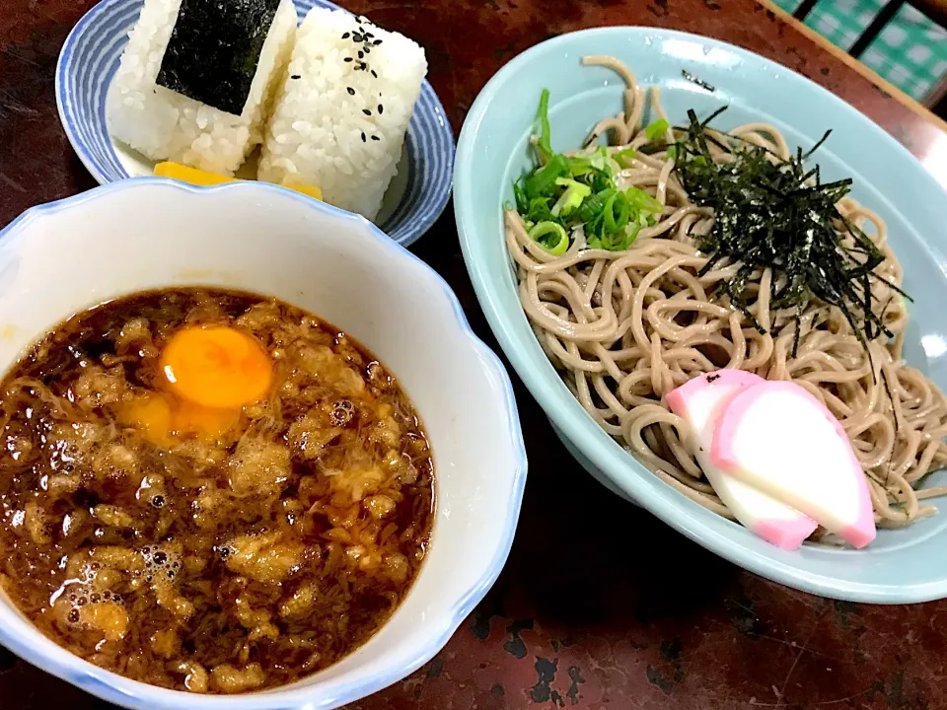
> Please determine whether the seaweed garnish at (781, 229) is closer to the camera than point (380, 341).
Nope.
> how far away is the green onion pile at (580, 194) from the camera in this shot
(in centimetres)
Roughly 34.1 centimetres.
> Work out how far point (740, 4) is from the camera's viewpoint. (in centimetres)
Roughly 45.3 centimetres.
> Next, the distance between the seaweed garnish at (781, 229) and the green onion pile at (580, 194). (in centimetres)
Roughly 7.0 centimetres.
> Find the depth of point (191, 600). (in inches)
Roughly 9.5 inches.
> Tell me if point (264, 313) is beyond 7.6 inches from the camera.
Yep.
